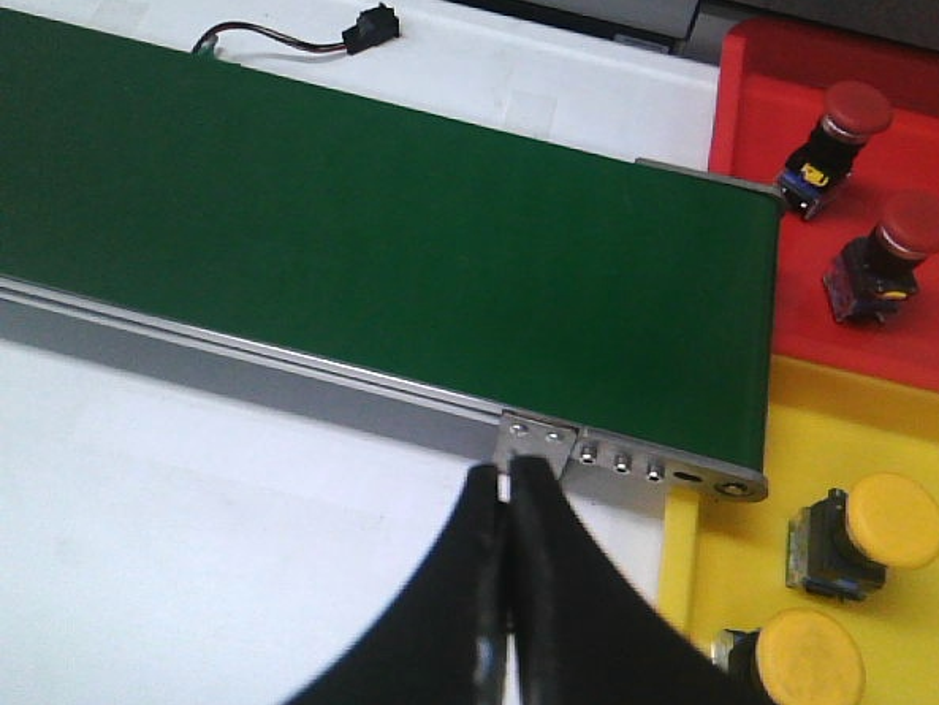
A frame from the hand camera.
Input: Suppose the picture is rotated 180 degrees. Which side of the gripper would the yellow button at [811, 667] then be on, right or left?
Output: left
Input: After mirroring the image left-to-right, on which side of the gripper, left or right, would the yellow button at [811, 667] sit?
Output: left
Input: Would the red button at [860, 110] have to move rightward in the picture to reach its centre?
Output: no
